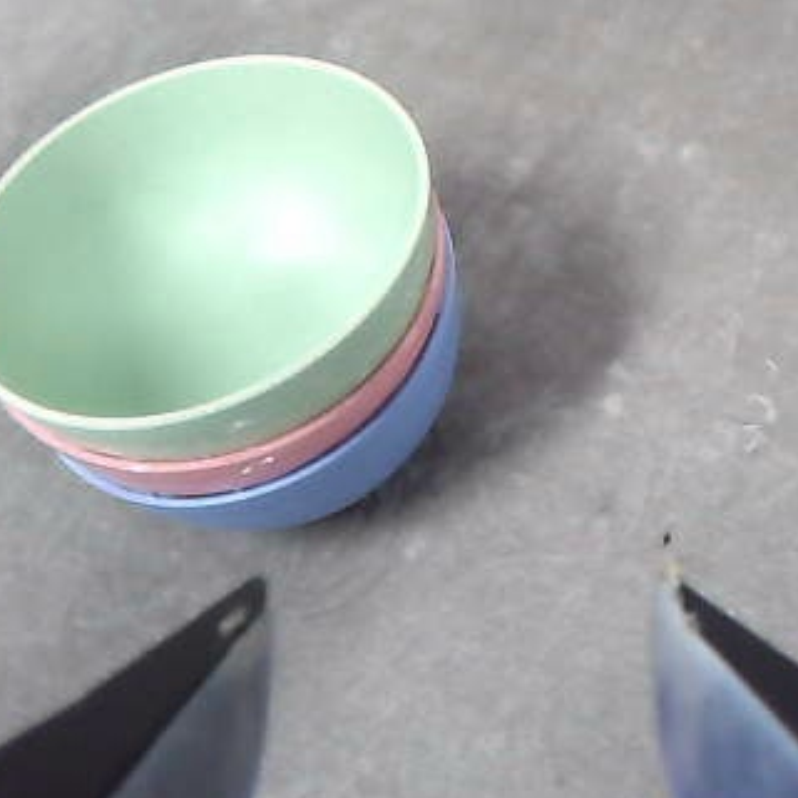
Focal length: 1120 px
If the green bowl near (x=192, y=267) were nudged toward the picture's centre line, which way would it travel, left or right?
right
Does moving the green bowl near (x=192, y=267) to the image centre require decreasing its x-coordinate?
no
